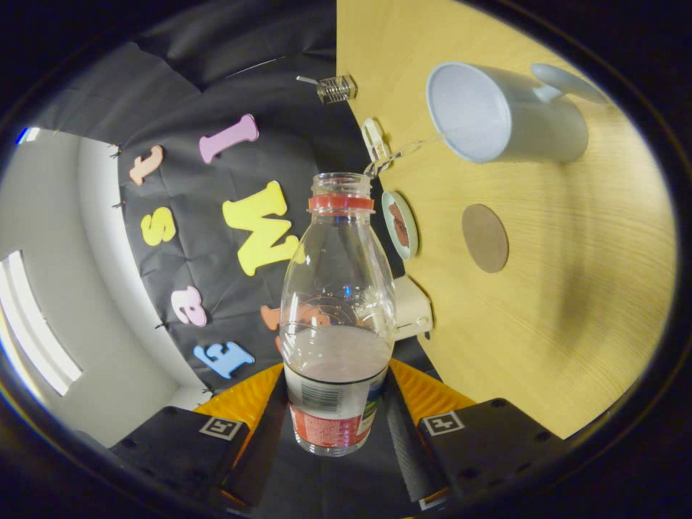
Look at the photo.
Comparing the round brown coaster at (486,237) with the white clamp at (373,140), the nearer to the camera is the round brown coaster.
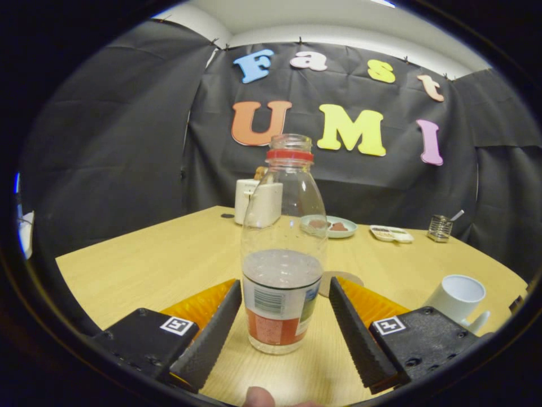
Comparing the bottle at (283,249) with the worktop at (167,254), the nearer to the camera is the bottle.
